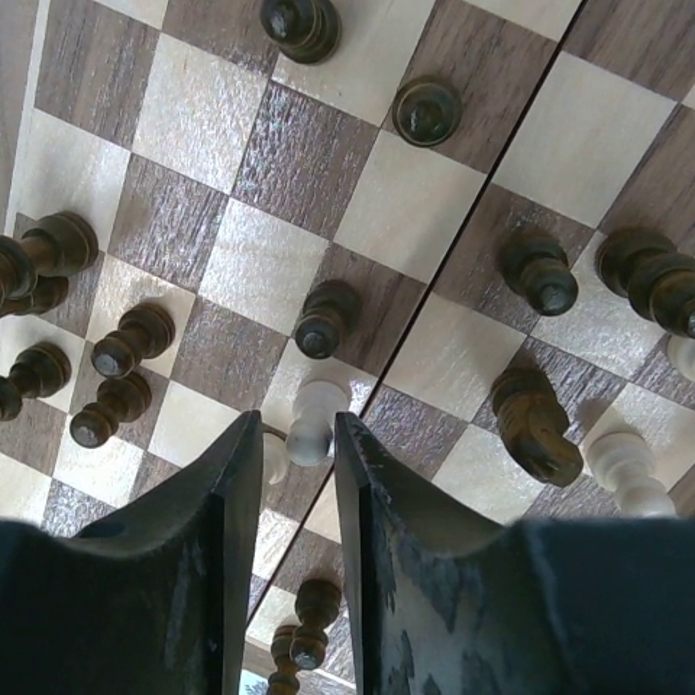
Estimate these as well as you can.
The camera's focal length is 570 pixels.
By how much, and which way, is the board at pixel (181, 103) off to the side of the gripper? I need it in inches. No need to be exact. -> 1 inch to the left.
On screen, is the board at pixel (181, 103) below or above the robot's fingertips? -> The board at pixel (181, 103) appears above the robot's fingertips in the shot.
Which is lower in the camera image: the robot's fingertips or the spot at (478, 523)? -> The spot at (478, 523) is lower in the camera image.
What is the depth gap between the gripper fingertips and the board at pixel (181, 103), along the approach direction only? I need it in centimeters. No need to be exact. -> Around 6 centimeters.
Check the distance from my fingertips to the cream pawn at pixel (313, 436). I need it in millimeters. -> Around 8 millimeters.
